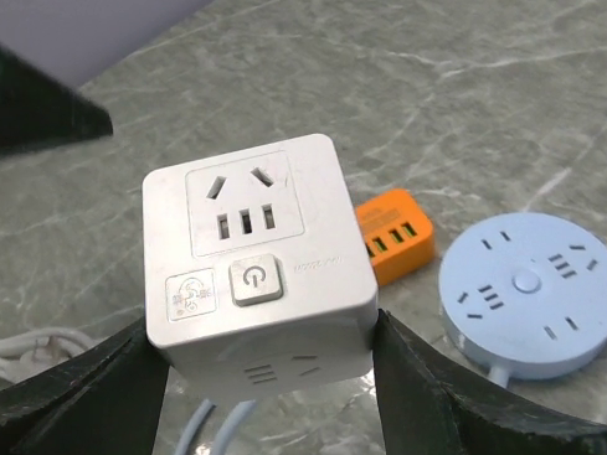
If the camera faces along -z, as in OpenGL, which would have the smaller z coordinate, the orange power strip seen at (x=397, y=231) or the white cube socket adapter seen at (x=262, y=287)? Answer: the orange power strip
If a ripple spread out evenly in all directions from the camera, which object would it pass first, the orange power strip seen at (x=397, y=231) or the white cube socket adapter seen at (x=262, y=287)? Answer: the white cube socket adapter
